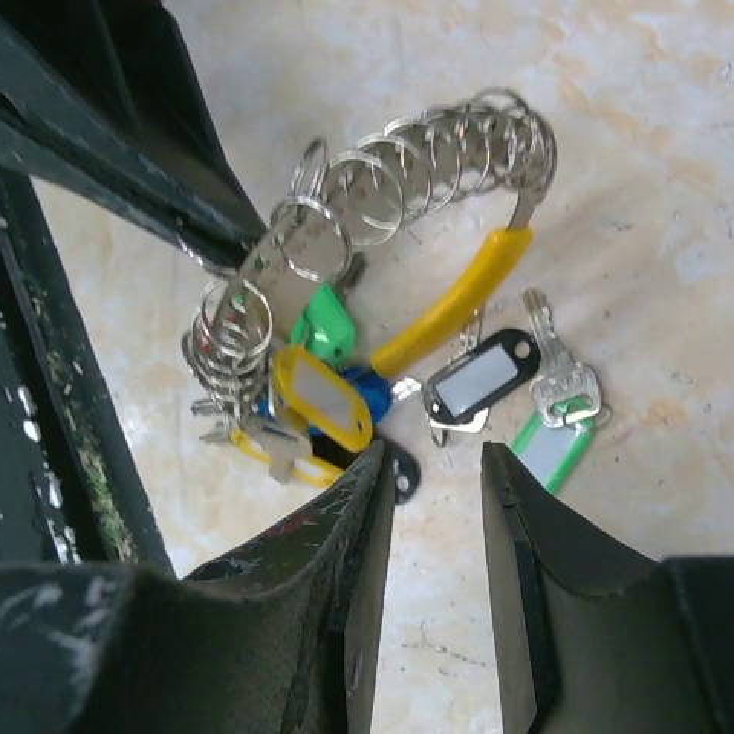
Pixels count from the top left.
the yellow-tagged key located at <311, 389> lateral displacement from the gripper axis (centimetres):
left 3.9
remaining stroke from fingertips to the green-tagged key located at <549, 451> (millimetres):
38
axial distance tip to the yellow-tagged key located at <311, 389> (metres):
0.030
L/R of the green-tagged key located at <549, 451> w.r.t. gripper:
right
